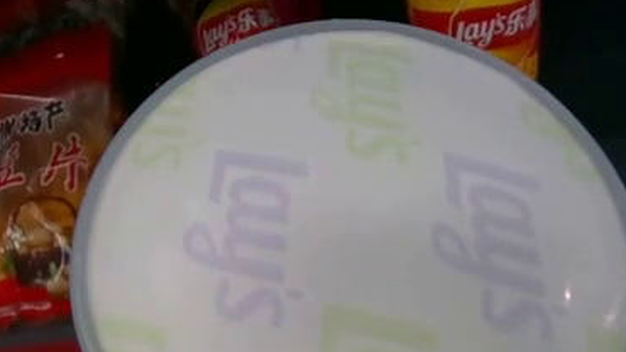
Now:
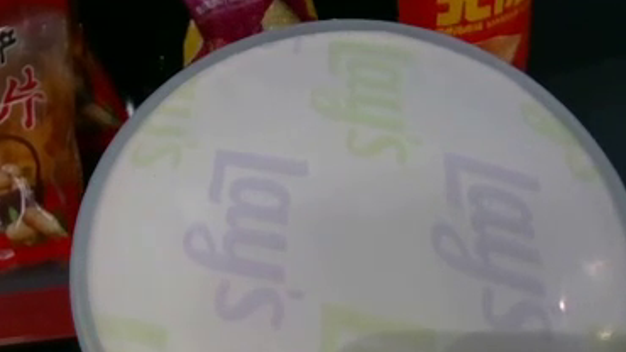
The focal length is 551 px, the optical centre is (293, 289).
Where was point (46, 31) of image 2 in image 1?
[90, 99]
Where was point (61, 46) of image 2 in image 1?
[103, 113]
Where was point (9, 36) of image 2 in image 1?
[57, 106]
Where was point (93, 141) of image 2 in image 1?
hidden
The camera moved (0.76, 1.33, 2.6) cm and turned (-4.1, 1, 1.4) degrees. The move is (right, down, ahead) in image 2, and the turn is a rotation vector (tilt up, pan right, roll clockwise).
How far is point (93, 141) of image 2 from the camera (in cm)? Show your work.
In image 1: hidden, so can't triangulate
Estimated depth ≈ 49.5 cm
